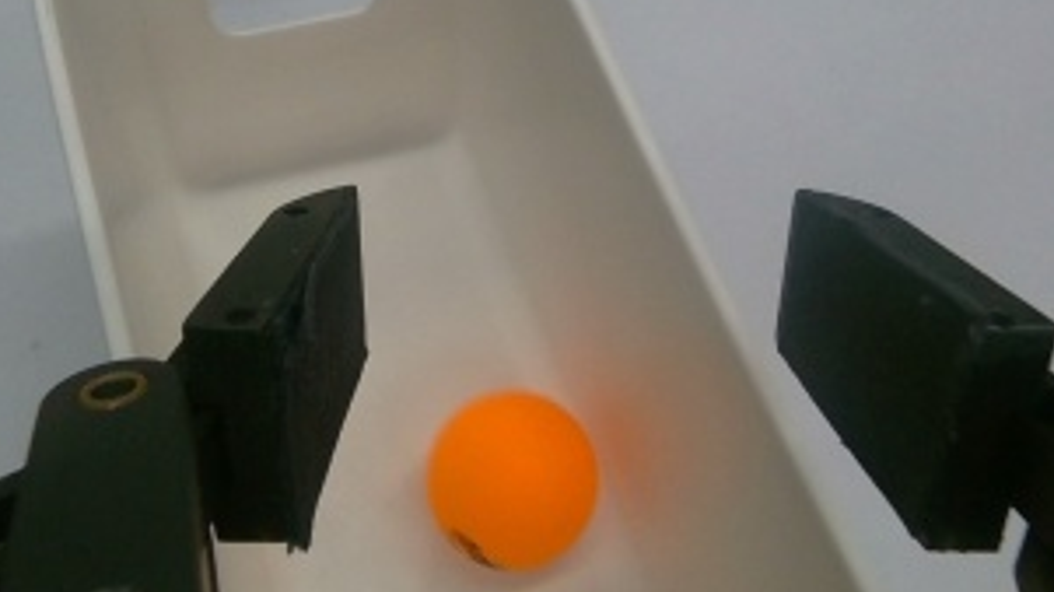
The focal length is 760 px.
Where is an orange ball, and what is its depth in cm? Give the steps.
Pixel: (512, 481)
Edge pixels: (512, 390), (512, 569)
Span in the image = 569 − 390 = 179 px
Real span ≈ 4.4 cm
Depth = focal length × real span ÷ span in the image = 760 × 4.4 ÷ 179 = 18.7 cm
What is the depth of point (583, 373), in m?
0.21
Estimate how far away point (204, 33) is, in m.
0.18
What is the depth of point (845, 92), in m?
0.28
